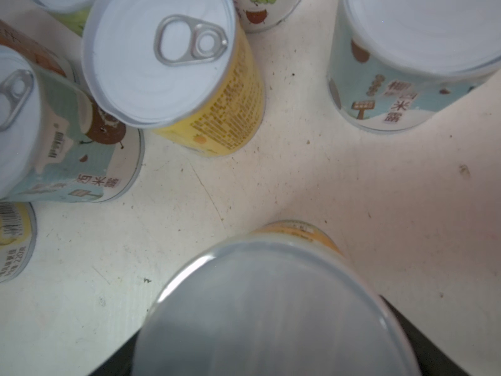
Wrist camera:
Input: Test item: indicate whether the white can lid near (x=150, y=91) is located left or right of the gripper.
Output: Left
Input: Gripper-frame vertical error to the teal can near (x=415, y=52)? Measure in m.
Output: 0.094 m up
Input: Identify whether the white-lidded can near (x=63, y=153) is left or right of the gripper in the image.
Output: Left
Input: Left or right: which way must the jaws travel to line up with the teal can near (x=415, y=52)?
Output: Right
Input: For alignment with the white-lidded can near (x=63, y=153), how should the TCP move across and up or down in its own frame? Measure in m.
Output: 0.107 m left; 0.053 m up
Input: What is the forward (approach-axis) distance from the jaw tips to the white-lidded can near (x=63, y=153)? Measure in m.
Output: 0.044 m
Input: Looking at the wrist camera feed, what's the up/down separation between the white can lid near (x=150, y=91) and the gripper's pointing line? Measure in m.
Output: 0.081 m up
